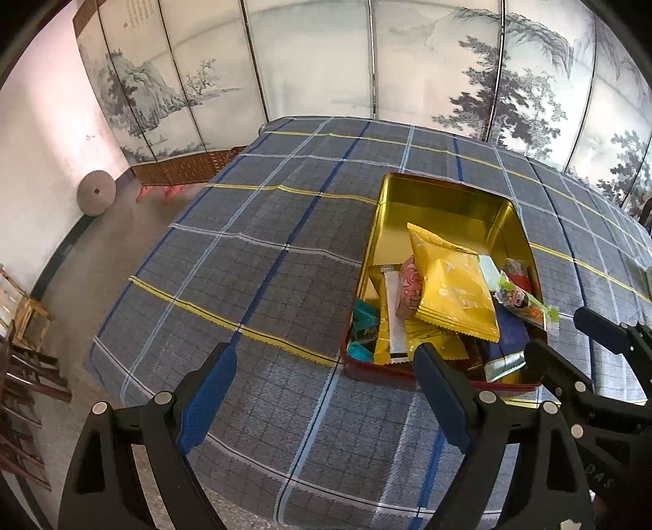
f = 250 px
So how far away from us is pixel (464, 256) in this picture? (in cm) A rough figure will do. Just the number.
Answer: 16
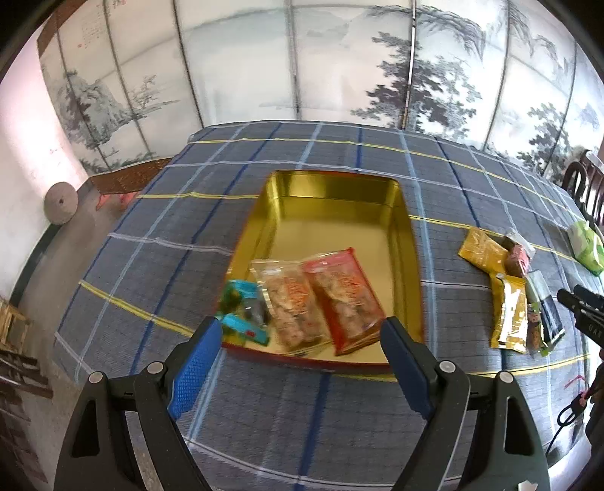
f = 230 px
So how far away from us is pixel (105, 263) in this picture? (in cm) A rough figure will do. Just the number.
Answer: 29
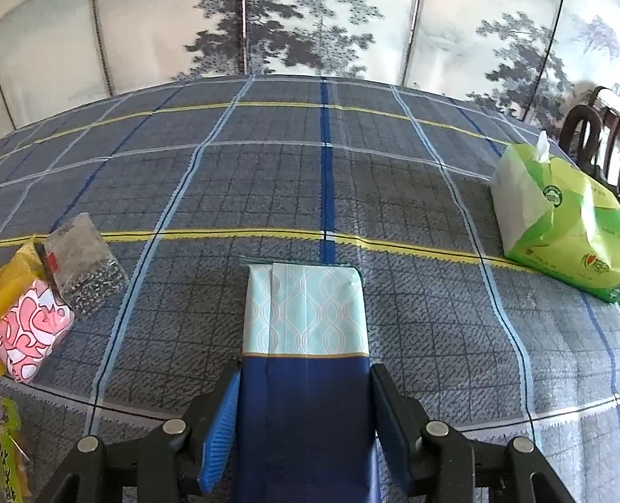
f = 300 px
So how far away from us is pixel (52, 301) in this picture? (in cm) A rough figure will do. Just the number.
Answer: 11
